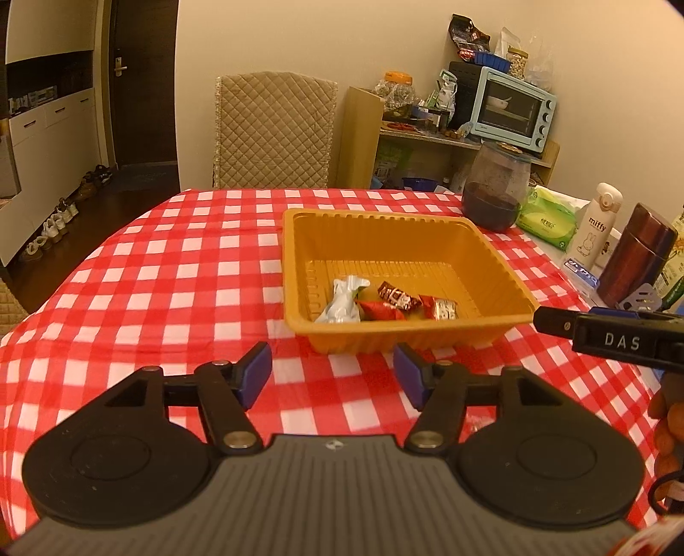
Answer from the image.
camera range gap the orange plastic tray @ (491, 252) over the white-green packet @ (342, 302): 5.1 cm
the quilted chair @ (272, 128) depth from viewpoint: 102.4 cm
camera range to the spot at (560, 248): 56.8 cm
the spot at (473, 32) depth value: 104.3 cm
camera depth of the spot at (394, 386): 28.1 cm
